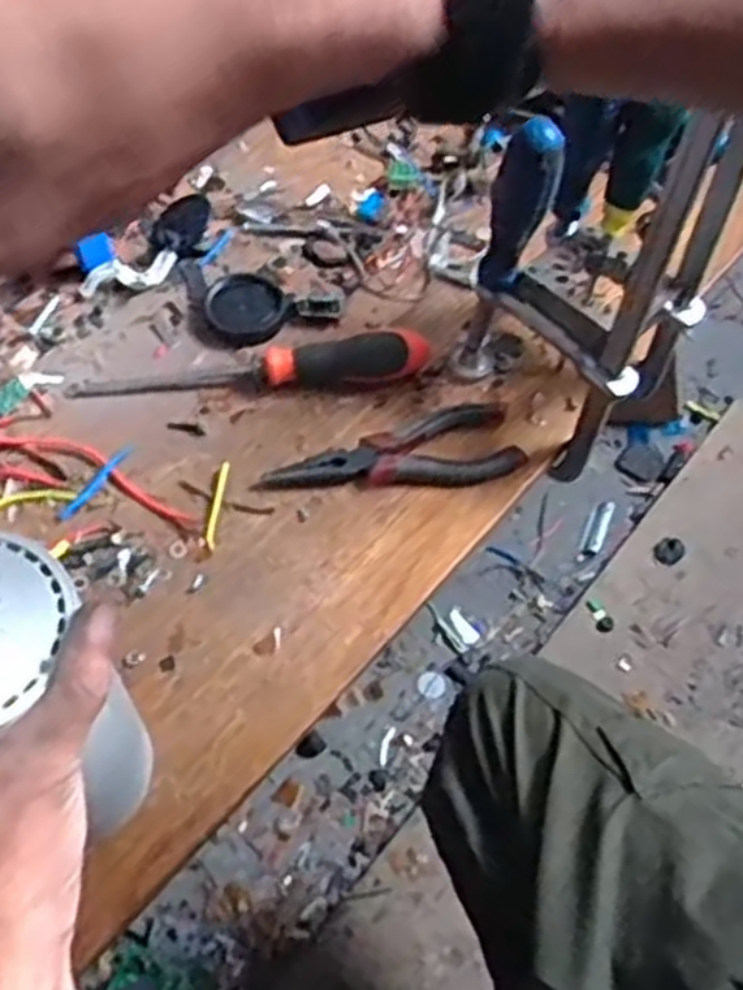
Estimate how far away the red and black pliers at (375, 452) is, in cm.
60.9
